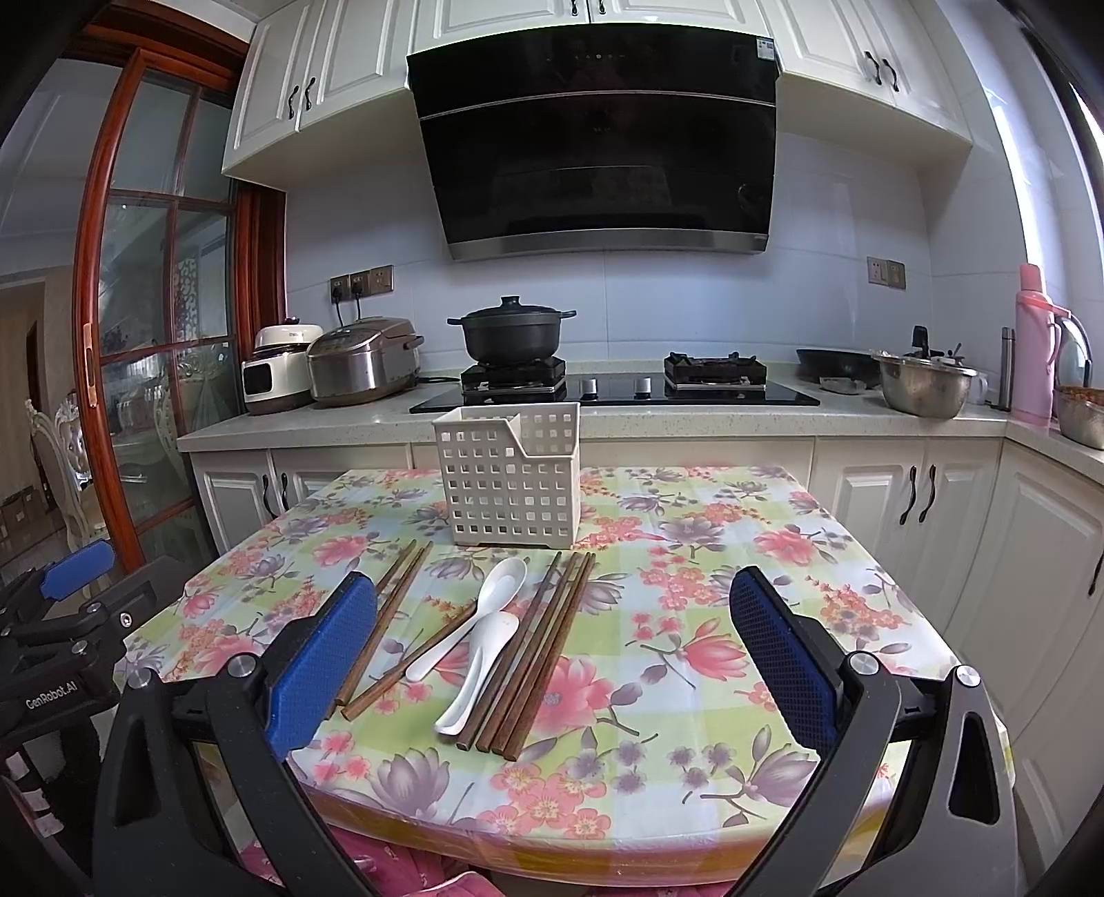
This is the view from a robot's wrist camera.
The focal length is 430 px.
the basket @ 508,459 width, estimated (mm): 148
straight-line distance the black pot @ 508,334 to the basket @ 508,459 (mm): 526
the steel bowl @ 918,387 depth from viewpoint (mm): 586
